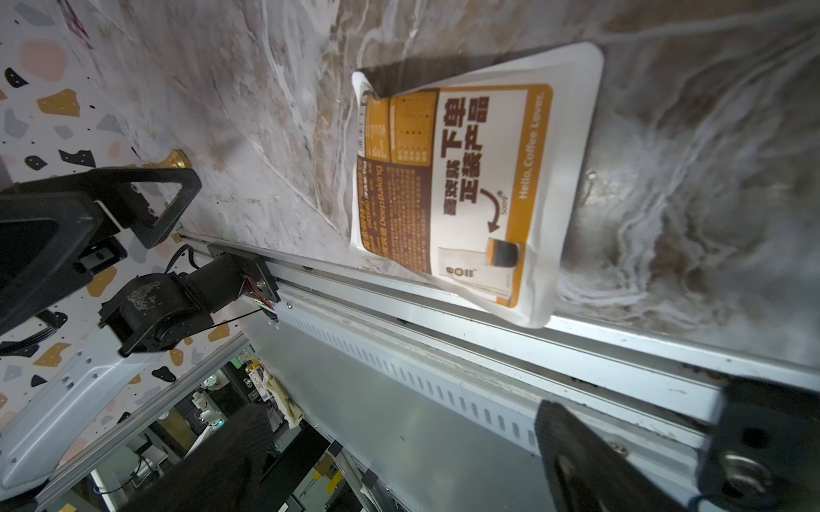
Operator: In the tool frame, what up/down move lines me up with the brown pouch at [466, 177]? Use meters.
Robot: up by 0.063 meters
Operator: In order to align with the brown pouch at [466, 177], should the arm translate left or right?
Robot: right
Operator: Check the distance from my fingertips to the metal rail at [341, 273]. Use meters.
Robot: 0.182 meters
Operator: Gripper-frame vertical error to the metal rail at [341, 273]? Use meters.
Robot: down by 0.044 meters
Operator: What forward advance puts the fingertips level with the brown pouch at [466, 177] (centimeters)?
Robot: 5.1 centimeters
